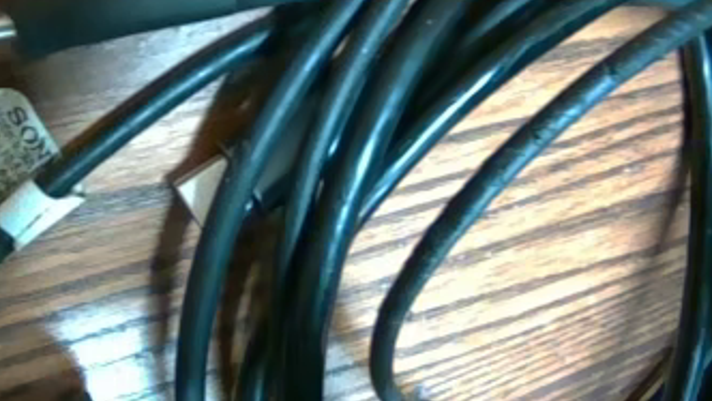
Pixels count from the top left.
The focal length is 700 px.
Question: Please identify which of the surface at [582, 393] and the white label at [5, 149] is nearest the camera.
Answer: the white label at [5, 149]

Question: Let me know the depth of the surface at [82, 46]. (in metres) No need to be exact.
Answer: 0.07m

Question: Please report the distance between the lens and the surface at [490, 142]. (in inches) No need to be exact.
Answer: 4in

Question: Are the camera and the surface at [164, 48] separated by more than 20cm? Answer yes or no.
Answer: no

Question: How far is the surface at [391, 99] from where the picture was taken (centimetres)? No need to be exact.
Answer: 9cm

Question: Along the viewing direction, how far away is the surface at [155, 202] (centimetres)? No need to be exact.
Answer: 9cm

